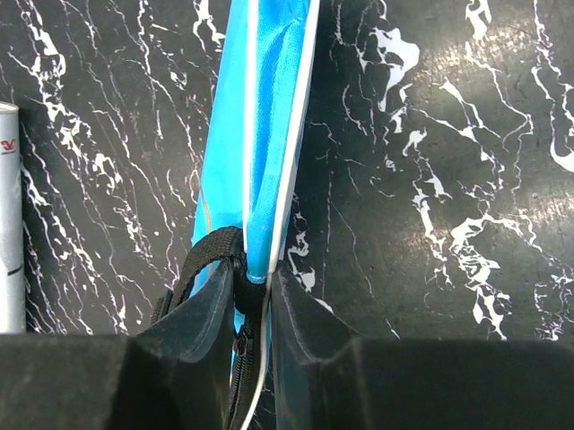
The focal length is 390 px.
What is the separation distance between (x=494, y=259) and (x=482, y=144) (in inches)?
3.35

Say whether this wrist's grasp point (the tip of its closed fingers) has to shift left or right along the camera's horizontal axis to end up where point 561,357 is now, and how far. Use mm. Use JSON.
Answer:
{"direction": "right", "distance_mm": 37}

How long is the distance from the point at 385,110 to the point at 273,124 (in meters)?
0.17

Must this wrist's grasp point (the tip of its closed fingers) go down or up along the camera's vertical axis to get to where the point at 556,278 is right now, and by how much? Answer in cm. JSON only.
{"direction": "down", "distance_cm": 2.3}

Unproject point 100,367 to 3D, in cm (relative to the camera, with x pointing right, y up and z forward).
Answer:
(-1.6, -1.3, 3.1)

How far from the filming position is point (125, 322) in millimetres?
465

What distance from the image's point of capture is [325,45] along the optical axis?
299 mm

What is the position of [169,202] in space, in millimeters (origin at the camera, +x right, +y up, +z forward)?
(-121, 13, 391)

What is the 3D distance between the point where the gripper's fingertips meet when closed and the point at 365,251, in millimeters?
198

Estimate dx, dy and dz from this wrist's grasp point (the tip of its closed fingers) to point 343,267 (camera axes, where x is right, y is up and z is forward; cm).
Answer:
(6.1, -2.4, 19.4)

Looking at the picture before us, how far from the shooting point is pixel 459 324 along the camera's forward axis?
318 mm

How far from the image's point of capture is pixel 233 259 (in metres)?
0.14

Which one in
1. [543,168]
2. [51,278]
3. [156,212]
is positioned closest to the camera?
[543,168]

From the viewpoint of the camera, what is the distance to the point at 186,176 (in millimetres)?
376

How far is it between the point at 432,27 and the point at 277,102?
0.18 meters

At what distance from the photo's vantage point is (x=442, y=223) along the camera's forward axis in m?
0.30

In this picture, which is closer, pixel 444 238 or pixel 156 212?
pixel 444 238

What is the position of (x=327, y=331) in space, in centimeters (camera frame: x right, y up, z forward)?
(0.8, -2.4, 8.1)

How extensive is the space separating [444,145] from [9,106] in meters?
0.47

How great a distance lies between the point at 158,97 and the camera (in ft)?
1.20

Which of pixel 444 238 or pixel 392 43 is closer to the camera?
pixel 392 43

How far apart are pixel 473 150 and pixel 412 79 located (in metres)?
0.07

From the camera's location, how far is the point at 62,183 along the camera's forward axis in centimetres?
44.2

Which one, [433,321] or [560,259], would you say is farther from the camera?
[433,321]

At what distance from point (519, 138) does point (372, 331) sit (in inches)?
7.48

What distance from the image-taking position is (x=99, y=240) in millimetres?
444

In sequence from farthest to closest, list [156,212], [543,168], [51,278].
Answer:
[51,278] → [156,212] → [543,168]
